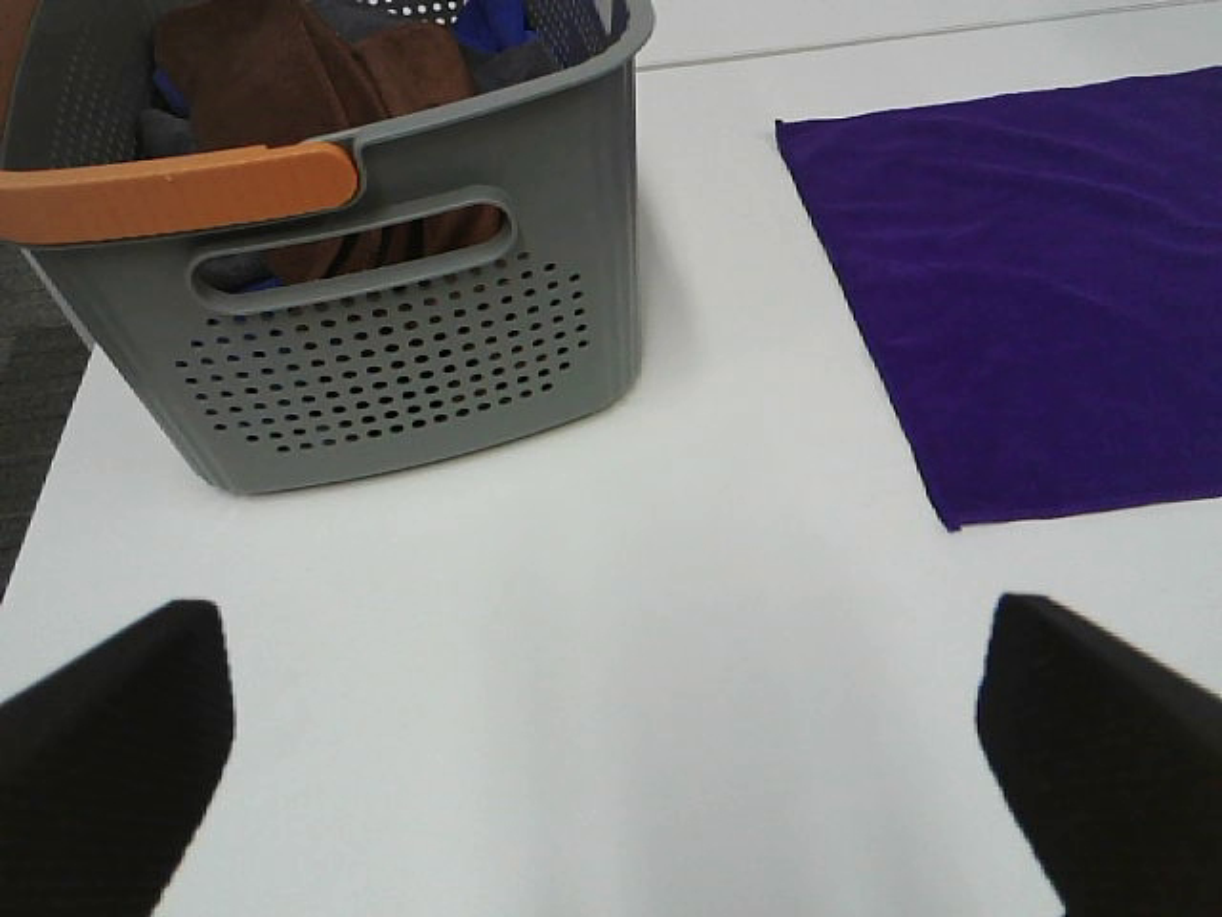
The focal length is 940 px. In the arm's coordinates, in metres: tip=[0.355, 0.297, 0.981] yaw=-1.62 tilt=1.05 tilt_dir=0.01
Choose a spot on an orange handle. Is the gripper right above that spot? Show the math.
Orange handle: at (174, 191)
Spot straight below the gripper: below the image
Offset right in the image ≈ -0.146 m
Offset up in the image ≈ 0.201 m
Image right, in the arm's axes = (cos(yaw), sin(yaw)) = (cos(-1.62), sin(-1.62)) = (-0.049, -0.999)
Image up, in the arm's axes = (-sin(yaw), cos(yaw)) = (0.999, -0.049)
Move = offset right × image right + offset up × image up = -0.146 × (-0.049, -0.999) + 0.201 × (0.999, -0.049) = (0.208, 0.136) m
Target = tip + move = (0.355, 0.297) + (0.208, 0.136) = (0.563, 0.433) m
Distance to move = √(0.208² + 0.136²) = 0.249 m
Lined up (within 0.02 m)? 0.249 ≥ 0.02, so no
